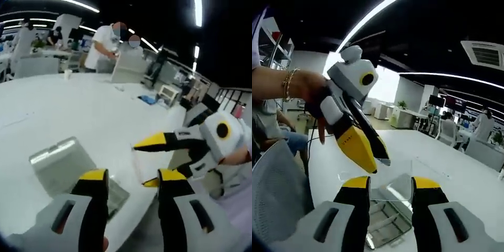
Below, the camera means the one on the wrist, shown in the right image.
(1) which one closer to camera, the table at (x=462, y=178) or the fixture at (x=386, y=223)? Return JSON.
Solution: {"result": "fixture"}
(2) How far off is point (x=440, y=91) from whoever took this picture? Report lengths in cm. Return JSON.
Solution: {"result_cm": 581.5}
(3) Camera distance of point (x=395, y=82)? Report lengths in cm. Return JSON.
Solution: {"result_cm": 539.6}
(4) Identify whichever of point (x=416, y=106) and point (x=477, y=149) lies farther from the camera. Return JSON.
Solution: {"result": "point (x=416, y=106)"}
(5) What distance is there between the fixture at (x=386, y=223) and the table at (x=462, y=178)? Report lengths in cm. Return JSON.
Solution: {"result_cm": 52.3}
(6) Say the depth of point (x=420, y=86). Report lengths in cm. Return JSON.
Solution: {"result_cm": 616.6}
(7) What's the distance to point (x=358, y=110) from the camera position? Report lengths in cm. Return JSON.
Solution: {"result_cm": 17.7}
